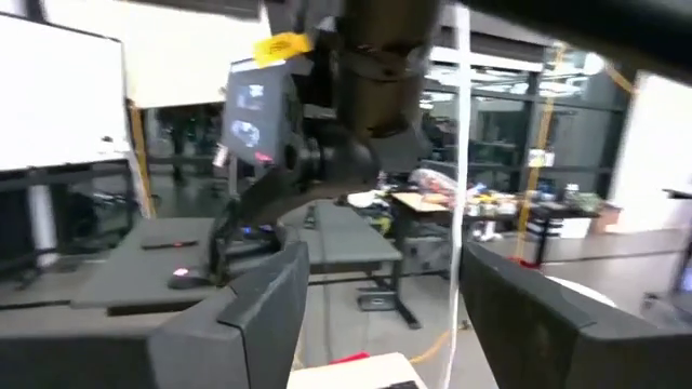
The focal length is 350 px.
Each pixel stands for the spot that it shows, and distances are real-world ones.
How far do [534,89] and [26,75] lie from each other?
449.2 cm

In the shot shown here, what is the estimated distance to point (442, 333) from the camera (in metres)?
2.362

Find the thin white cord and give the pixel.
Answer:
[460, 195]

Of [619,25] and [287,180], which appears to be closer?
[619,25]

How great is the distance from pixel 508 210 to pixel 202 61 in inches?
106.68

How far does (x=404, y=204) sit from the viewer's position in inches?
94.31

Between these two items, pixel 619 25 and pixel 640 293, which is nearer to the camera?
pixel 619 25

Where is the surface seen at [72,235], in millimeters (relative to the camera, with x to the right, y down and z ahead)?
(-2238, 316, 2762)

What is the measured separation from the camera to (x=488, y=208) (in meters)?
2.373

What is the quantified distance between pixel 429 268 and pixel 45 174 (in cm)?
312.5

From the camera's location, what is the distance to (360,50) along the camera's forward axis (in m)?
0.166

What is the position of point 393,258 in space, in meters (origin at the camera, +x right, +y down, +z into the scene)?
(0.111, 0.173, 0.954)

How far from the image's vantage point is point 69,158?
7.846 ft

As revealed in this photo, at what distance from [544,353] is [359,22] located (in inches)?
5.78

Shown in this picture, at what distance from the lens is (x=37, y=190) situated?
2.445 metres

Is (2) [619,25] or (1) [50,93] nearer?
(2) [619,25]

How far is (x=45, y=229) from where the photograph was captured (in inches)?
99.87

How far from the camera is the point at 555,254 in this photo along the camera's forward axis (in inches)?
156.13
